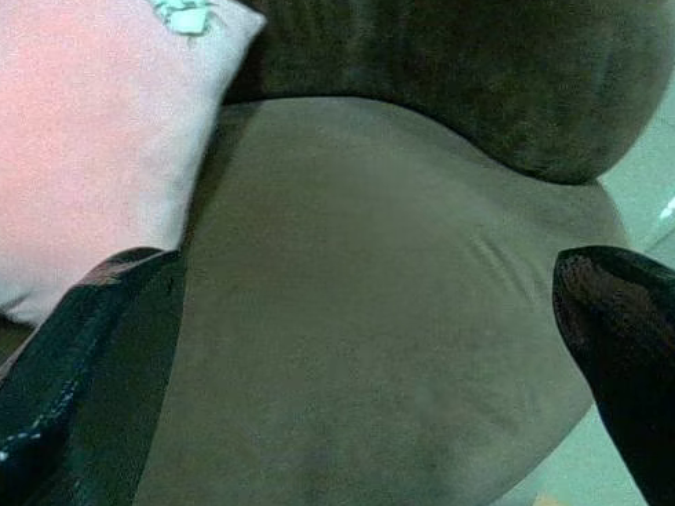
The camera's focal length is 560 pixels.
[INFO] pixel <121, 353> distance from lens (m): 0.072
[INFO] pixel <415, 14> observed depth (m): 0.617
[INFO] measured depth of pixel <528, 137> (m): 0.602
[INFO] pixel <382, 487> camera distance (m): 0.427
